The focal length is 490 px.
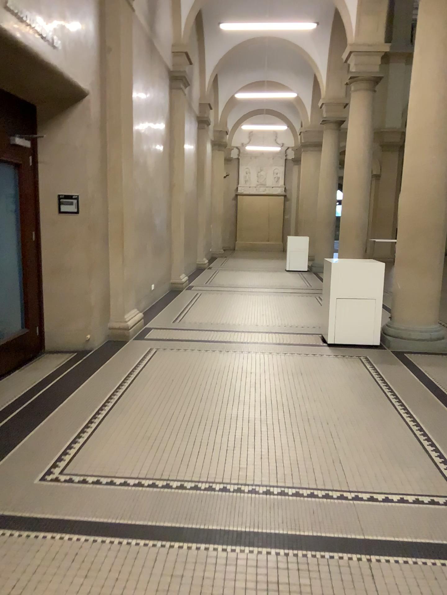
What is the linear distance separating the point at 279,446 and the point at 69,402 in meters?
1.75

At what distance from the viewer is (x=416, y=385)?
4395 millimetres

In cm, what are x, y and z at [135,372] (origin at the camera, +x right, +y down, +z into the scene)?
(-85, 73, 471)

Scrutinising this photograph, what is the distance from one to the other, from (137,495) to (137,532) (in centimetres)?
31

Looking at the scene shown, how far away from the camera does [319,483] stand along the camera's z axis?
2785mm

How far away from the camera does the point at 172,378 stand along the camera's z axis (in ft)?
14.8

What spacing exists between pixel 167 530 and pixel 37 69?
3669mm

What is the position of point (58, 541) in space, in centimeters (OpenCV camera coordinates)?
(-76, 113, 227)

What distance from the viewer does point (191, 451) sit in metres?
3.14

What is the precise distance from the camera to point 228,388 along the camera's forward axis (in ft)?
14.1

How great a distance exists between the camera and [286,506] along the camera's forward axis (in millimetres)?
2553

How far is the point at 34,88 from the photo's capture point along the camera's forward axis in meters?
4.45

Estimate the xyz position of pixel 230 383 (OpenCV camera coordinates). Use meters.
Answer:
(0.05, 0.79, 4.43)

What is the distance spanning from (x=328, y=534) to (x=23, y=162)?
4.21 metres

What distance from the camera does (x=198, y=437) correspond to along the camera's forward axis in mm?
3346

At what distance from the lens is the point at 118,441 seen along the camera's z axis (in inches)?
128

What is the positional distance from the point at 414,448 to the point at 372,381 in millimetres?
1306

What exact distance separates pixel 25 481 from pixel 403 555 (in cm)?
198
